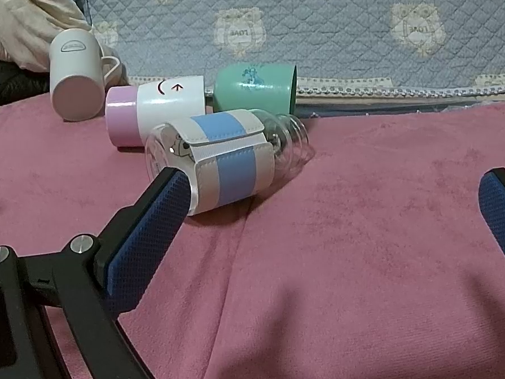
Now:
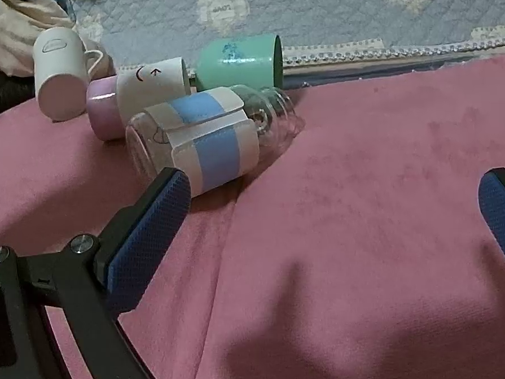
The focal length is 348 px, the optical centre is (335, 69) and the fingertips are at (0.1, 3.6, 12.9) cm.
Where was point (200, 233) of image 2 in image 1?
[211, 246]
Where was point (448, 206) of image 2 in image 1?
[450, 234]
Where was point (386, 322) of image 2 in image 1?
[391, 332]
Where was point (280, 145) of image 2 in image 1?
[292, 170]
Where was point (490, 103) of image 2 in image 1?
[491, 145]
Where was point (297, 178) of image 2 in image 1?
[308, 201]
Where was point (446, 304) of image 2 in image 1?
[448, 320]
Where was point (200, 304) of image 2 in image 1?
[209, 311]
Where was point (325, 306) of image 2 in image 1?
[334, 317]
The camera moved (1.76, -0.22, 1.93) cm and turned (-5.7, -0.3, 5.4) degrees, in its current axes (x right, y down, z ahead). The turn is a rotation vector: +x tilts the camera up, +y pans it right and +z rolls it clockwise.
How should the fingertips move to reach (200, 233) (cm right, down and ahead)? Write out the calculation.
Same point in image 1: (211, 246)
Lens distortion: too large to triangulate
Estimated depth ≈ 20.9 cm
Right of the camera ≈ -9.4 cm
Down from the camera ≈ 11.4 cm
Offset = (right, down, depth) − fingertips = (-9.4, 11.4, 20.9) − (0.1, 3.6, 12.9) = (-9.5, 7.8, 8.0) cm
Is that point where the fingertips would close? no
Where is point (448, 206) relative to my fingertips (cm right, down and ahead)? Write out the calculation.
Same point in image 1: (450, 234)
Lens distortion: too large to triangulate
Estimated depth ≈ 19.9 cm
Right of the camera ≈ 7.1 cm
Down from the camera ≈ 8.6 cm
Offset = (right, down, depth) − fingertips = (7.1, 8.6, 19.9) − (0.1, 3.6, 12.9) = (7.0, 5.0, 7.0) cm
Is that point where the fingertips would close? no
